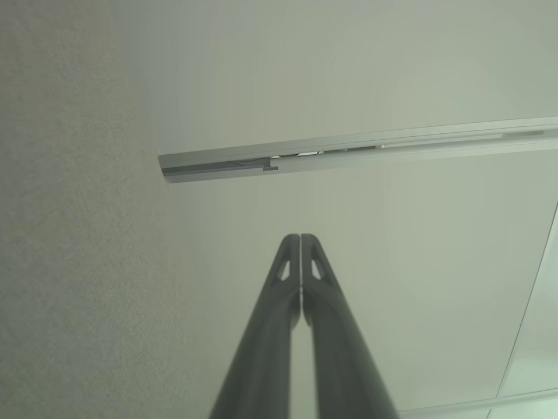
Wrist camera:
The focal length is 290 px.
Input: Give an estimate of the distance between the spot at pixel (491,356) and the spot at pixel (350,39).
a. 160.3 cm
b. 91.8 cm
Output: b.
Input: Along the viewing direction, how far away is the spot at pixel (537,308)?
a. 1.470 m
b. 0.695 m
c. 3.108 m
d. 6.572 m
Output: b.
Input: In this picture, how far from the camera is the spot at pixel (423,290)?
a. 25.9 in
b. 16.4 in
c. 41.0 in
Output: a.
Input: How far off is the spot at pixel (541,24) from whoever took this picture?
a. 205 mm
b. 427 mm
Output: b.
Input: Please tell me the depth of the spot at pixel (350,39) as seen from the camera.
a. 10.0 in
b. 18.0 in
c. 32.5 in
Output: b.
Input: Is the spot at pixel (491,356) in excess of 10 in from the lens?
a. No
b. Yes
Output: b.
